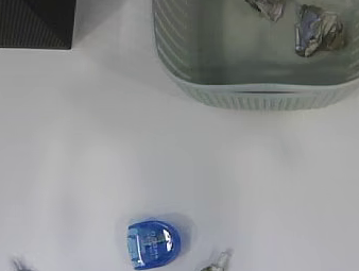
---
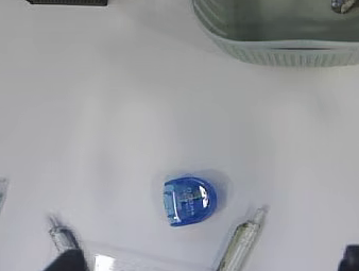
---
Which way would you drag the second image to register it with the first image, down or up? down
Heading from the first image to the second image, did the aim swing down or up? down
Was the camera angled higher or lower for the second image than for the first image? lower
